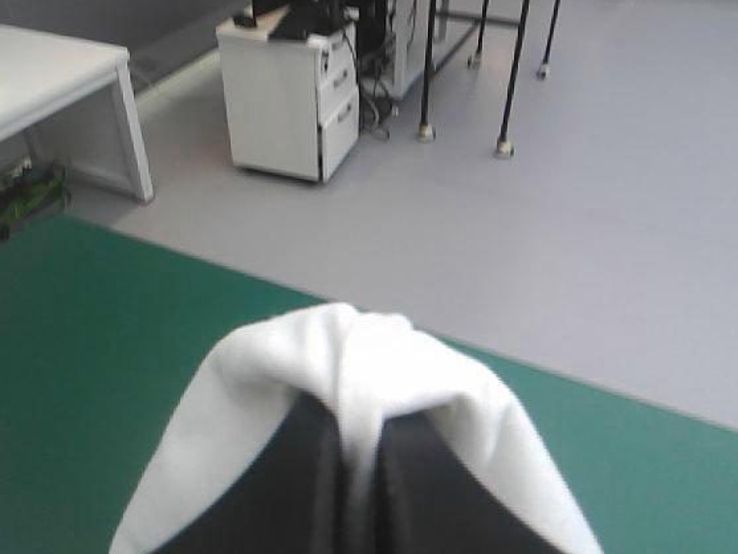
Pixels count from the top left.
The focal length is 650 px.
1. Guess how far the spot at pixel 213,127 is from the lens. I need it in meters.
2.829
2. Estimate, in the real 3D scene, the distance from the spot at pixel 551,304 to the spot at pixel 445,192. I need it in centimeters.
66.4
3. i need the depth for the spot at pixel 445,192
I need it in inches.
95.8
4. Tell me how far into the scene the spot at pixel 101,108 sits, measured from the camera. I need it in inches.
86.6
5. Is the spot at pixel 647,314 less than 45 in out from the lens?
no
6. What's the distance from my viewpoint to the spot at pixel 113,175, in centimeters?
240.2
